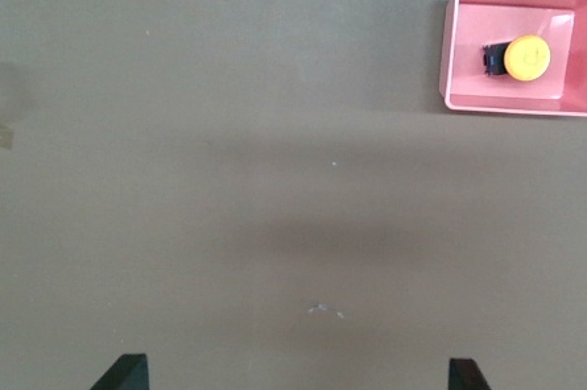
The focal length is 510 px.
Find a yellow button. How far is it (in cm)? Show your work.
Pixel: (525, 57)
Edges: (504, 57), (549, 57)
Span in the image = 549 − 504 = 45 px
Real span ≈ 3.9 cm
Distance = focal length × real span / span in the image = 510 × 3.9 / 45 = 44.2 cm
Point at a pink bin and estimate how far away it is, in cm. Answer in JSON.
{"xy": [575, 19], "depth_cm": 50.6}
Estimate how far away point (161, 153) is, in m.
0.539
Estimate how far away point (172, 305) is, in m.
0.580
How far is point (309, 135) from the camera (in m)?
0.536
